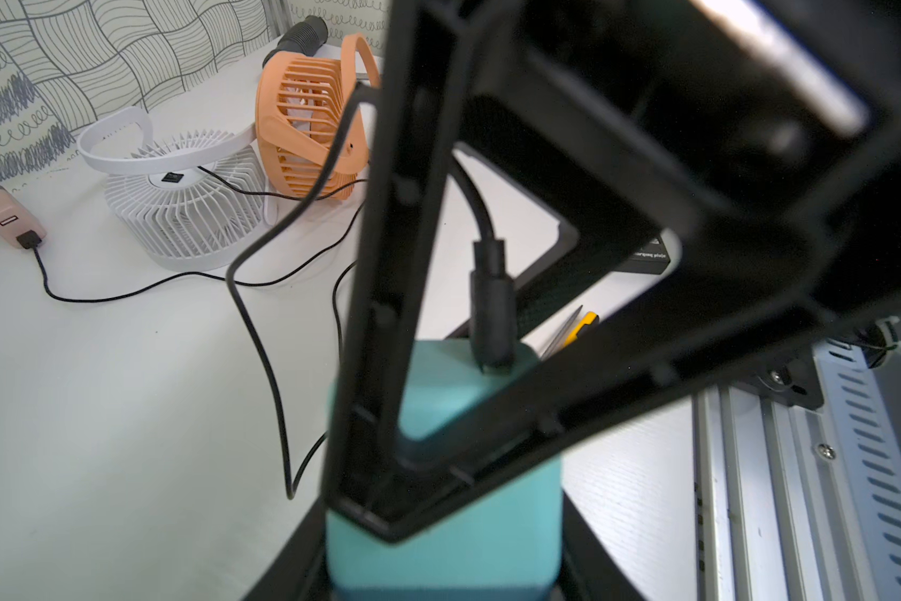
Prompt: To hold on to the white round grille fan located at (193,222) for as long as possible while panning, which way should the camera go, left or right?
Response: left

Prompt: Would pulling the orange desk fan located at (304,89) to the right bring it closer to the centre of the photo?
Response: yes

